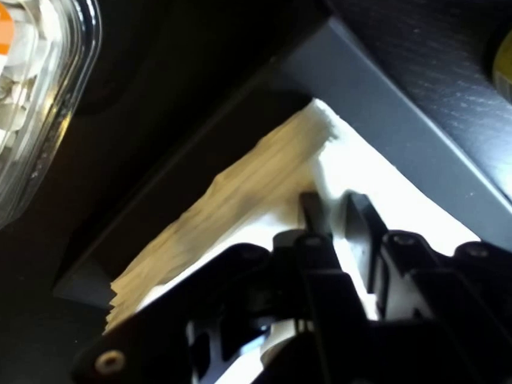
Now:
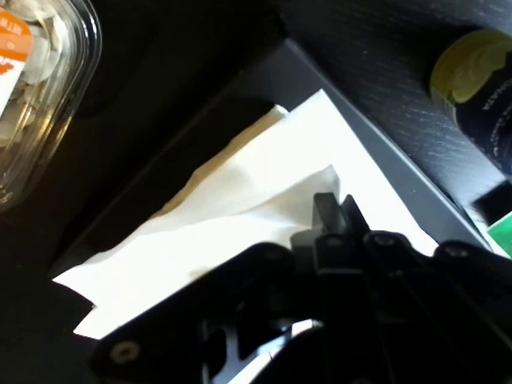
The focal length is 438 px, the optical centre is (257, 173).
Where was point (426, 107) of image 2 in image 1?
[485, 94]
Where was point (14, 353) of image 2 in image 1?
[23, 365]
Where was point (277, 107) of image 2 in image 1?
[316, 101]
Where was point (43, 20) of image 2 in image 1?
[26, 1]
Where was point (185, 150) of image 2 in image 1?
[204, 152]
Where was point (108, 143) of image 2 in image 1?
[115, 144]
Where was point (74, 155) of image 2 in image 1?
[77, 158]
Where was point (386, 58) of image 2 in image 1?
[441, 38]
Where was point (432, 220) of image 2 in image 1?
[491, 224]
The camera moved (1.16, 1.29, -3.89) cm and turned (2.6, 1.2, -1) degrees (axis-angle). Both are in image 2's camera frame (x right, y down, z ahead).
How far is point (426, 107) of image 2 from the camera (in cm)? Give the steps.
Match in image 1: (485, 94)
Lens distortion: small
Without the rotation = (485, 94) rotated by (-2.6, -1.2, 1) degrees = (473, 119)
Disparity in x = 473 − 426 = 47 px
Pixels from centre = 473 − 257 = 216 px
Depth = (focal length × move right − pixels from centre × move ahead) ÷ disparity = (438 × 1.16 − 216 × (-3.89)) ÷ 47 = (508.08 − (-840.24)) ÷ 47 = 1348.32 ÷ 47 = 28.7 cm
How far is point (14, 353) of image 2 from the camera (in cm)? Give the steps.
Match in image 1: (23, 365)
Lens distortion: small
Without the rotation = (23, 365) rotated by (-2.6, -1.2, 1) degrees = (2, 387)
Disparity in y = 387 − 353 = 34 px
Pixels from centre = 387 − 173 = 214 px
Depth = (focal length × move down − pixels from centre × move ahead) ÷ disparity = (438 × 1.29 − 214 × (-3.89)) ÷ 34 = (565.02 − (-832.46)) ÷ 34 = 1397.48 ÷ 34 = 41.1 cm
